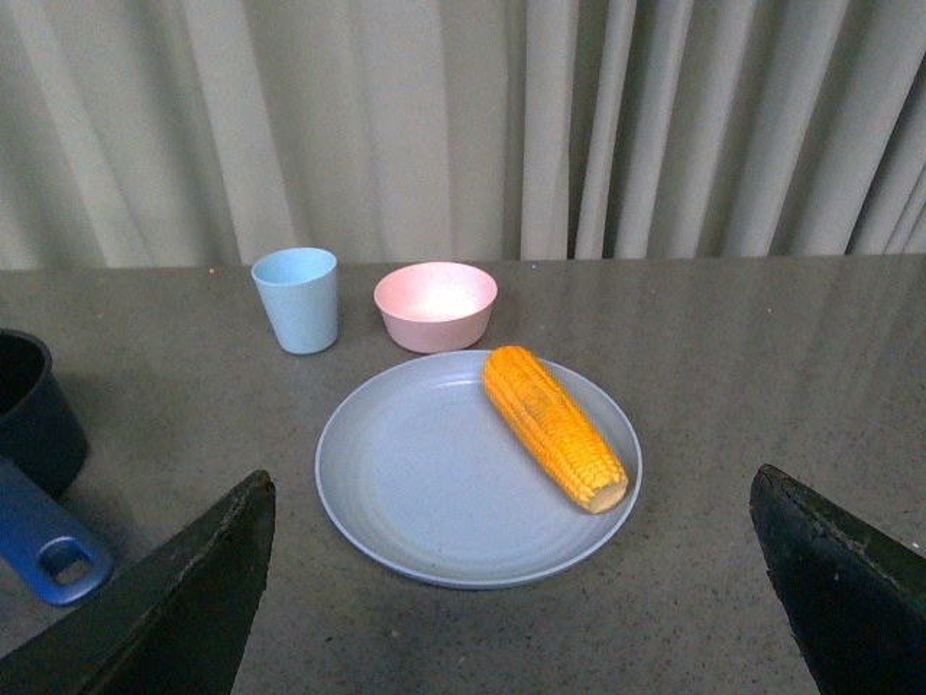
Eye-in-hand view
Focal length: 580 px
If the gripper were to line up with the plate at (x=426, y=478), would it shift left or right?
left

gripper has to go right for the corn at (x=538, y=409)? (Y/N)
Y

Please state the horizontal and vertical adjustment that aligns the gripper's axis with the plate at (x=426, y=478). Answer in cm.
left by 3.5 centimeters and down by 21.3 centimeters

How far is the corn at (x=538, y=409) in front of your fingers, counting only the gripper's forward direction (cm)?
26.0 centimeters

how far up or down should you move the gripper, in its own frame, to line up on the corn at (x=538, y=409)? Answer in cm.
down by 17.0 centimeters

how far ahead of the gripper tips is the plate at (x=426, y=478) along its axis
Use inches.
9.3 inches

